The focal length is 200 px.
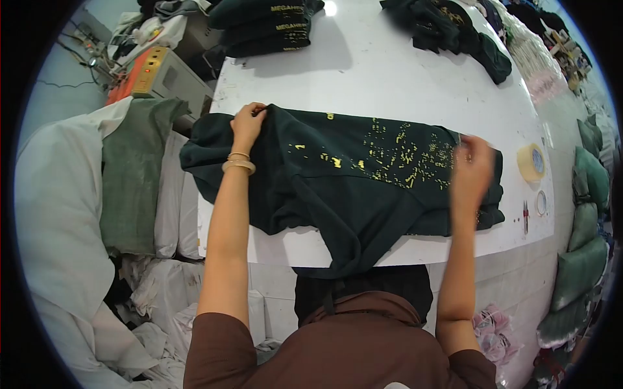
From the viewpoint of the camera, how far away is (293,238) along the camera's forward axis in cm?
42.6

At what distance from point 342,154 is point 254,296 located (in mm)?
1116

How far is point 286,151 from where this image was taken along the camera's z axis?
377 mm

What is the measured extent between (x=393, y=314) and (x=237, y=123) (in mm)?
542

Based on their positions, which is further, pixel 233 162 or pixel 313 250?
pixel 313 250

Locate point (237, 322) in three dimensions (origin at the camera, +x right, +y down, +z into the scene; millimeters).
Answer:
(-109, 167, 203)

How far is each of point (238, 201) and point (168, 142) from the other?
924 millimetres

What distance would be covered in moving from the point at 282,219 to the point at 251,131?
7.71 inches

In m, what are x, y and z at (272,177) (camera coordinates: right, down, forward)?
(-0.104, -0.036, 0.412)

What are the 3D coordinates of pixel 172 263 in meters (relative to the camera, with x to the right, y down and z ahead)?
(-0.745, 0.347, 0.749)

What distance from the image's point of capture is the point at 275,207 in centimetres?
41.0

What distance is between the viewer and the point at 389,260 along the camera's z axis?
1.314ft

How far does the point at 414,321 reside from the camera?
34.9 cm

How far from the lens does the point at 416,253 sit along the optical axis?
0.398m

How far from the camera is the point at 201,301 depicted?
0.723 feet

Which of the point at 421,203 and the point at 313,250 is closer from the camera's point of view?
the point at 421,203

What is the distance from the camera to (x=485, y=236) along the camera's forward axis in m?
0.387

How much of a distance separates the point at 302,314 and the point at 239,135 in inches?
17.74

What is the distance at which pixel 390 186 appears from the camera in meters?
0.382

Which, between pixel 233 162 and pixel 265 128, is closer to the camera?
pixel 233 162

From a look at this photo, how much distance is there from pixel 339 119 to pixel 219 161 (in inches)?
11.78
